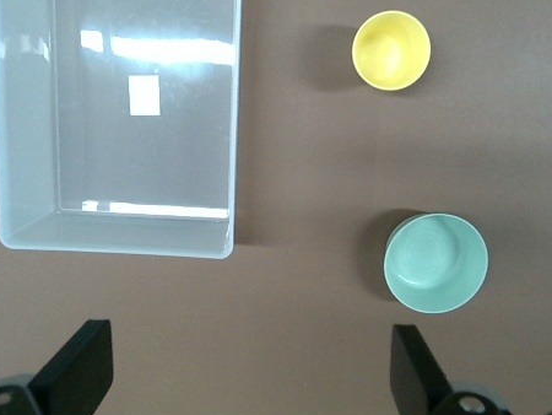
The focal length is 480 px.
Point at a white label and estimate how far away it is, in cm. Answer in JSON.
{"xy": [144, 86], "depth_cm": 55.4}
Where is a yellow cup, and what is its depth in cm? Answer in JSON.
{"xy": [391, 46], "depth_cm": 54.0}
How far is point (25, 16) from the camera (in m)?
0.503
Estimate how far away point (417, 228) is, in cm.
57.9
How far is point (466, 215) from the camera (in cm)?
57.7
